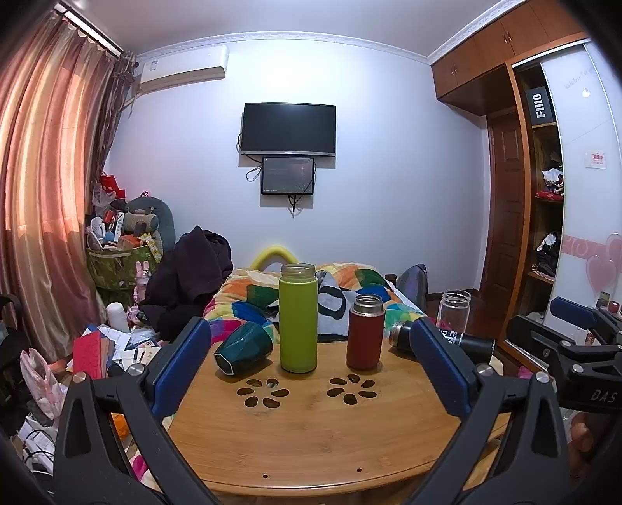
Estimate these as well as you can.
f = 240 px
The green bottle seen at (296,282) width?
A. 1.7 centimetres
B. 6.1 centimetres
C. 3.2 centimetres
B
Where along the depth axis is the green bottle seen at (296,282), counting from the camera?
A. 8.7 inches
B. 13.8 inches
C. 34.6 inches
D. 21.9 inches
B
